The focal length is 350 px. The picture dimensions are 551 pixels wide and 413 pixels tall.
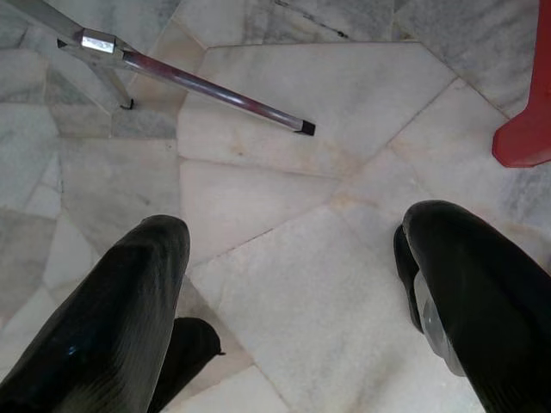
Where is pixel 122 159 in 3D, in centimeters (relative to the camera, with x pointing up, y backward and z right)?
(10.0, -76.2, -33.6)

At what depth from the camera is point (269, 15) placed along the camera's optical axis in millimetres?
681

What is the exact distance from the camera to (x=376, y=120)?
0.633 m

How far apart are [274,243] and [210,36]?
0.439m

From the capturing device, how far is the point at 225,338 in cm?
69.4

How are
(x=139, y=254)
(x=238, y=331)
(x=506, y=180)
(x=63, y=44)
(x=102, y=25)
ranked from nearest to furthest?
(x=139, y=254) < (x=63, y=44) < (x=506, y=180) < (x=238, y=331) < (x=102, y=25)

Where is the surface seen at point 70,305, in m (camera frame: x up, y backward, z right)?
(-0.017, -0.061, -0.036)

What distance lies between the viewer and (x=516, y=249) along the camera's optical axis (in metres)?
0.070

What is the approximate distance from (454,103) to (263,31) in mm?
379

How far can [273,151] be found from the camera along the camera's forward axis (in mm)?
677

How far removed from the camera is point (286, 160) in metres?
0.671

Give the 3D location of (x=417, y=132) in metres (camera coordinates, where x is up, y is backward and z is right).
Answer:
(0.129, -0.617, 0.248)

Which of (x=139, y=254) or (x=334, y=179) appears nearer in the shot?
(x=139, y=254)

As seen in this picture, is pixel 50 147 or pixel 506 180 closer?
pixel 506 180

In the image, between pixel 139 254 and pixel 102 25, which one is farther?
pixel 102 25

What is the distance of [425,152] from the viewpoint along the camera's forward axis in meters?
0.614

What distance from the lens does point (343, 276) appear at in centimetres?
64.1

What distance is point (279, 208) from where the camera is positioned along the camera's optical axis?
673 millimetres

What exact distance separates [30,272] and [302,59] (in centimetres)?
79.0

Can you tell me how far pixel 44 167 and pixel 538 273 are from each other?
97.2 cm

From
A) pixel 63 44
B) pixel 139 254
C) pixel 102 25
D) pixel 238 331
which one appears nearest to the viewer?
pixel 139 254

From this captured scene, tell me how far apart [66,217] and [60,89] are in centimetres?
29.8

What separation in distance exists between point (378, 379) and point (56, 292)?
2.385 ft
